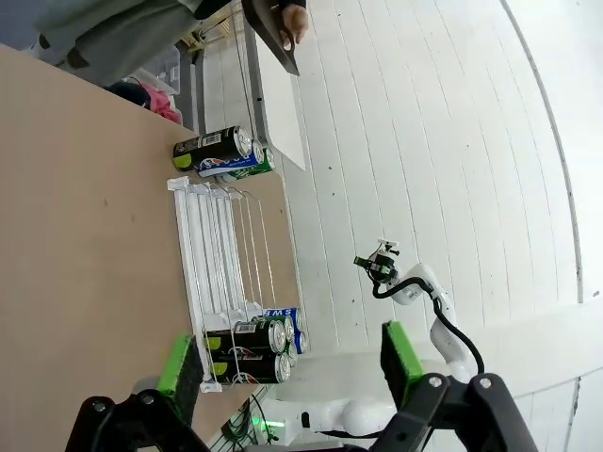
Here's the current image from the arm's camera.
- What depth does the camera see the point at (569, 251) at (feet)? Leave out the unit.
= 5.7
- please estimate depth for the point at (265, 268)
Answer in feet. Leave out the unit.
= 3.1
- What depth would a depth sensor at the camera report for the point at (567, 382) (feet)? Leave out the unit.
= 5.6
